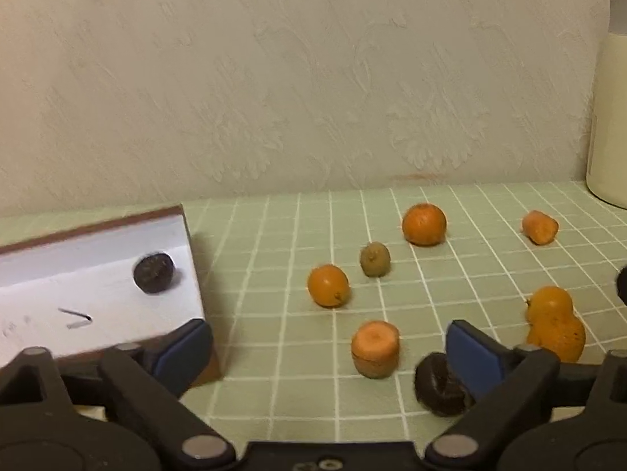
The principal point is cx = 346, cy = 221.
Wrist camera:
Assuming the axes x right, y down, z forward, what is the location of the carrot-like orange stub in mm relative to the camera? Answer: (23, 73, 243)
